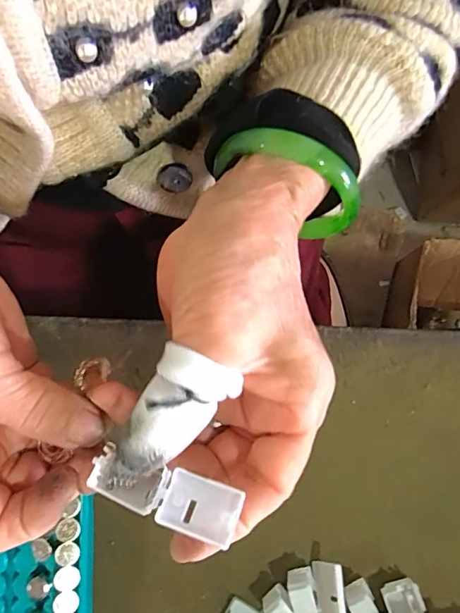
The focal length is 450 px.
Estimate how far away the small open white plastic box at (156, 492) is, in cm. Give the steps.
Edge pixels: (92, 462), (238, 522)
Real span: about 5.7 cm
Apparent span = sqrt((238 - 92)^2 + (522 - 462)^2) = 158 px
Depth = focal length * real span / apparent span = 450 * 5.7 / 158 = 16.2 cm
